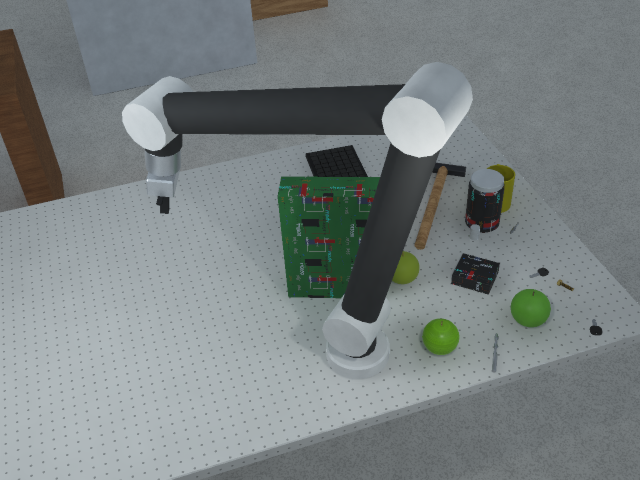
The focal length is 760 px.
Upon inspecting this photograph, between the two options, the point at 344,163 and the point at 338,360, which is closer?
the point at 338,360

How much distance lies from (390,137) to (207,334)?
2.268ft

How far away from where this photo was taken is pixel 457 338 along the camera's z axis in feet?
4.817

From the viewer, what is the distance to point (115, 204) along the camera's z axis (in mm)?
1910

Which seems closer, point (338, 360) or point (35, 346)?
point (338, 360)

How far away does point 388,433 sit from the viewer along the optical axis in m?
2.163

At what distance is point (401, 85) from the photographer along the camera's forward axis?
1.070 metres

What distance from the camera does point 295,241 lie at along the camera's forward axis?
1.527 metres

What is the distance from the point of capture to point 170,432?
139.1cm

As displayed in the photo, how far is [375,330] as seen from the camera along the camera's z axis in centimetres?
140.6

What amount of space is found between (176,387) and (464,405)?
1.049 meters

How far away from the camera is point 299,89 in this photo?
116.8 centimetres

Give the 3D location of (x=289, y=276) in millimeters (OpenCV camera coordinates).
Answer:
(-64, 77, 1593)

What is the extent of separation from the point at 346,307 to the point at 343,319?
23 mm

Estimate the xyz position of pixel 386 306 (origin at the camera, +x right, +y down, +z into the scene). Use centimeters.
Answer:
(12.6, 12.6, 143.3)

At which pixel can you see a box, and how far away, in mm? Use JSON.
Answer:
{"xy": [475, 273], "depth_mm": 1623}

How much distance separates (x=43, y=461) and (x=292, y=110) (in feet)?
2.538

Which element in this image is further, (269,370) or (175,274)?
(175,274)
